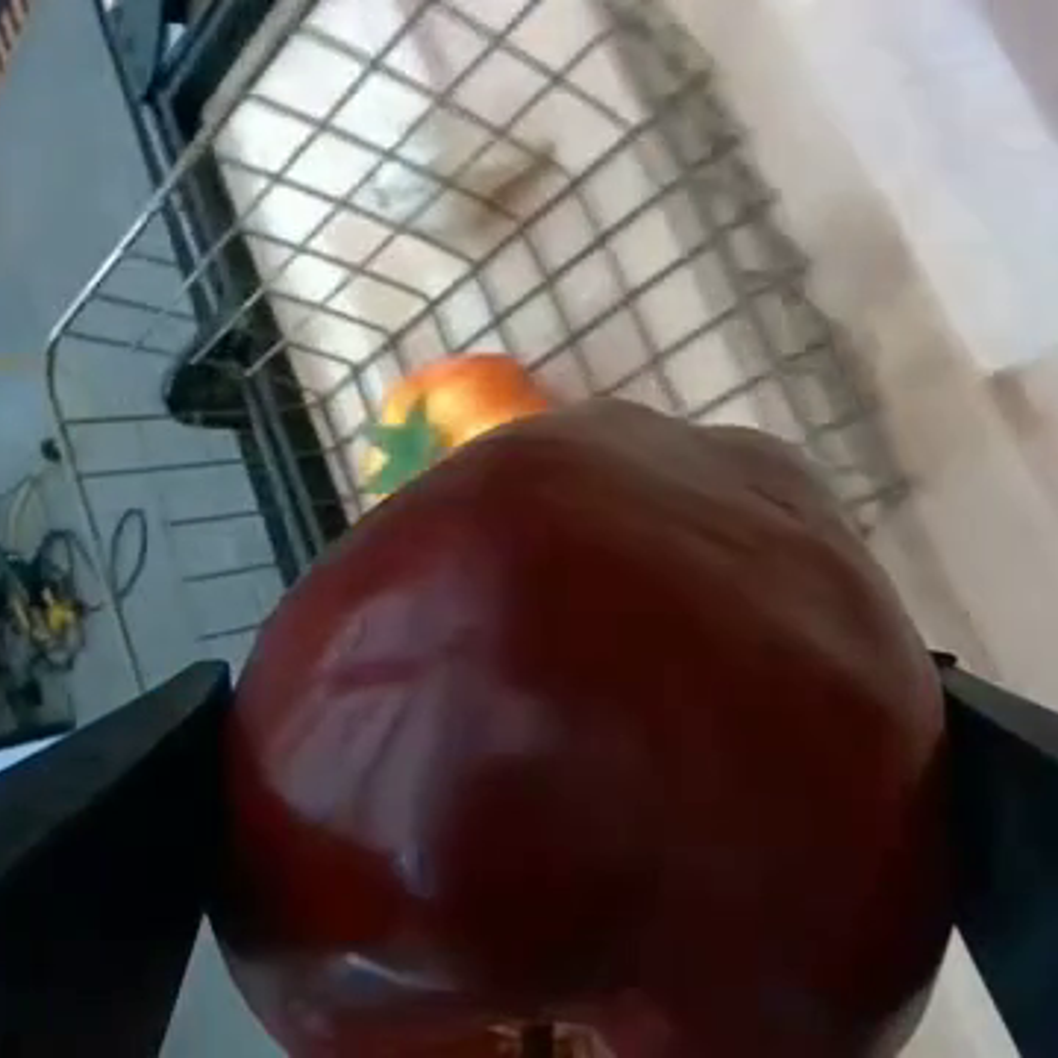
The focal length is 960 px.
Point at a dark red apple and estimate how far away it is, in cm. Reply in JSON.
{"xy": [583, 706], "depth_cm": 7.6}
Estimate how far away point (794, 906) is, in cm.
7.6
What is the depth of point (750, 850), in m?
0.075
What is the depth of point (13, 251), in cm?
252.8
